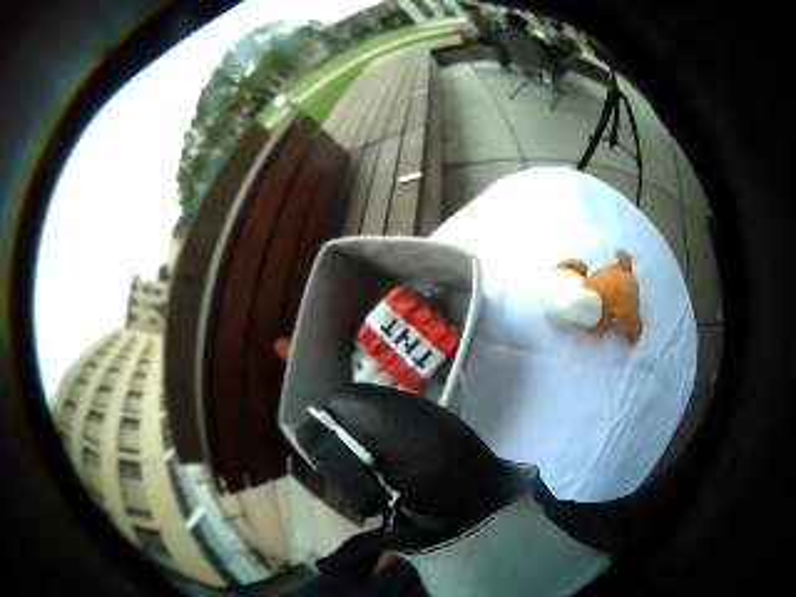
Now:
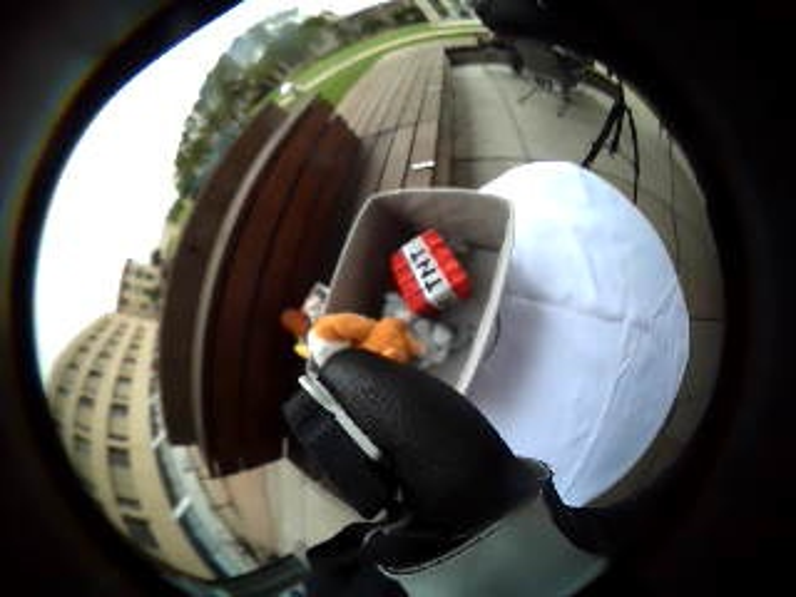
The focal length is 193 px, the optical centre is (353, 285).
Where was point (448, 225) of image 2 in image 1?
[415, 269]
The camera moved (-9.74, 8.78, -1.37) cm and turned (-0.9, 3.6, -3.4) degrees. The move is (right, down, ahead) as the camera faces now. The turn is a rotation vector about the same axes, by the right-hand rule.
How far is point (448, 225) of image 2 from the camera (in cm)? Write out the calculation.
Same point in image 1: (415, 269)
Lens distortion: too large to triangulate
Estimated depth: about 34.2 cm
